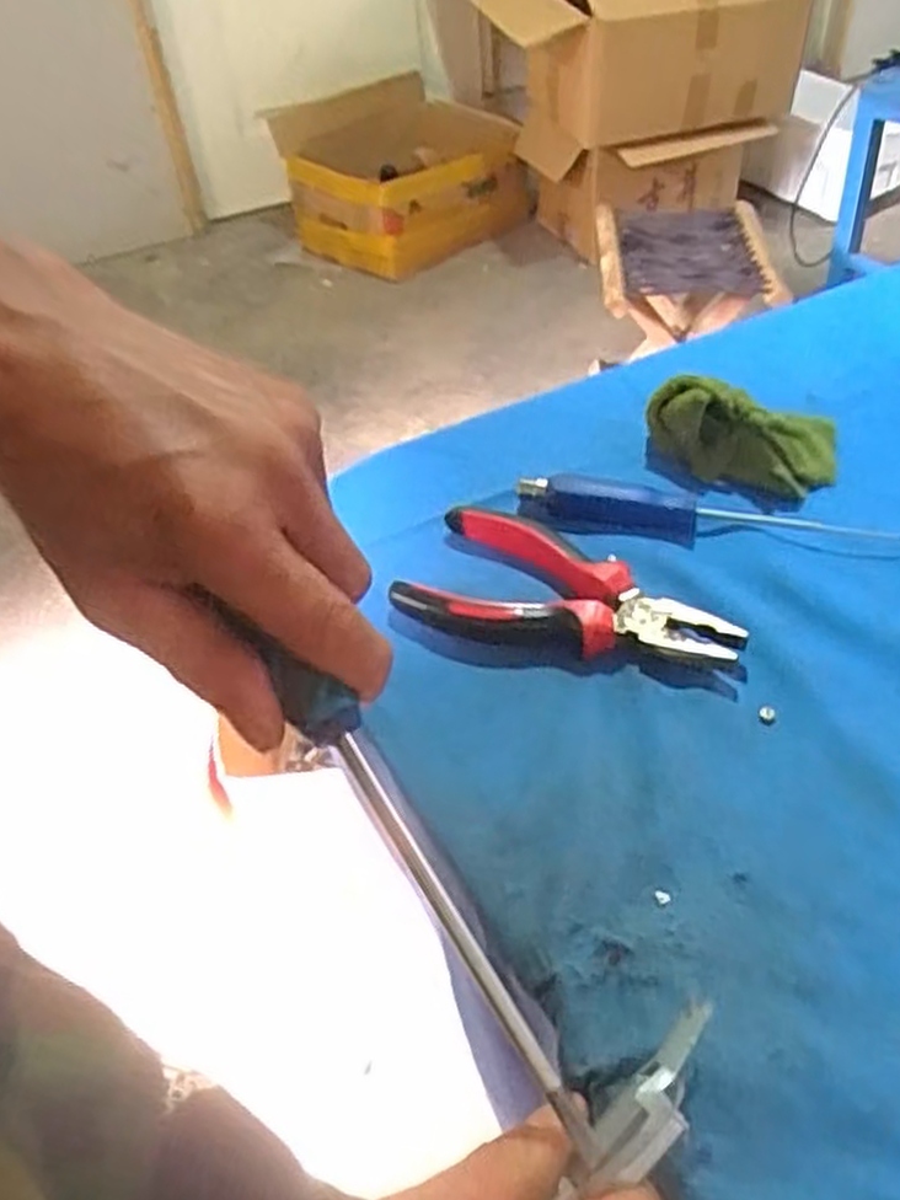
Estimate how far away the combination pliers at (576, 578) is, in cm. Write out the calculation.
Opposite edges: (393, 582), (734, 666)
Real span across the view ≈ 16.3 cm
Span in pixels = sqrt((734 - 393)^2 + (666 - 582)^2) = 351 px
Focal length ≈ 980 px
Depth = focal length * real span / span in pixels = 980 * 16.3 / 351 = 45.5 cm
